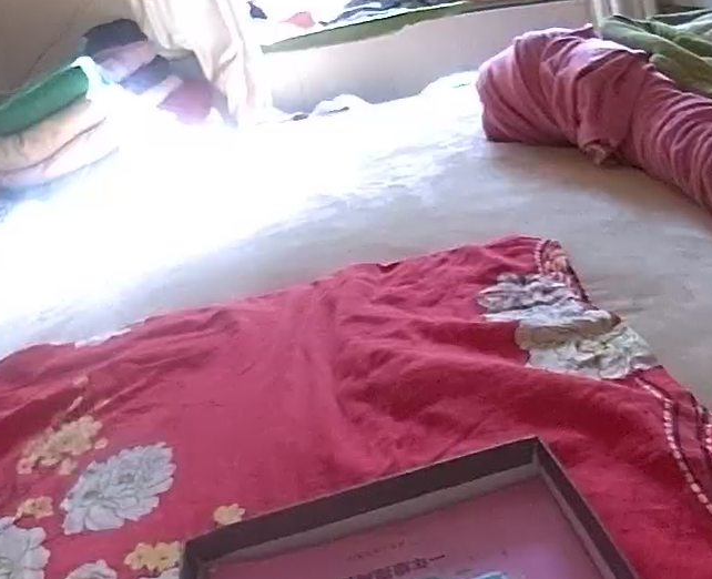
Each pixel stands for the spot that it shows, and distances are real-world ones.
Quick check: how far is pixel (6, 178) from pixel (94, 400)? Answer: 59.8 inches
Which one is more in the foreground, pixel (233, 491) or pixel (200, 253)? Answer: Pixel (233, 491)
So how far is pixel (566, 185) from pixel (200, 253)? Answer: 21.1 inches
